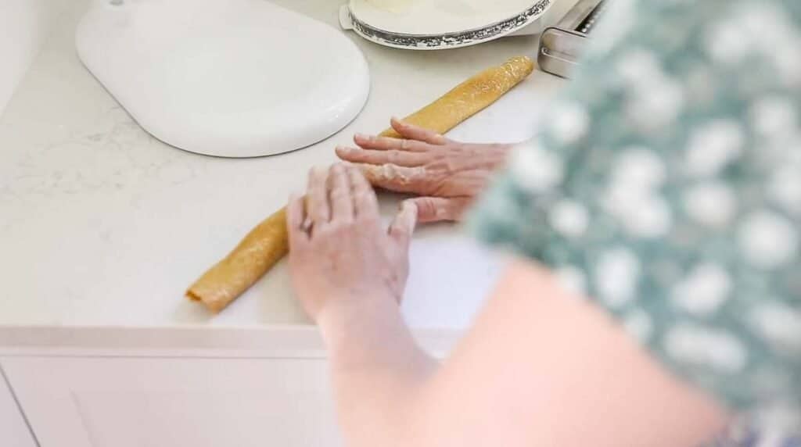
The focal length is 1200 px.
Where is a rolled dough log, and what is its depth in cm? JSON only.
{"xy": [274, 225], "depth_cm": 134.3}
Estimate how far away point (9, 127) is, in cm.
155.6
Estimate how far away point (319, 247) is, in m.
1.295
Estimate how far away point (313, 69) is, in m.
1.587
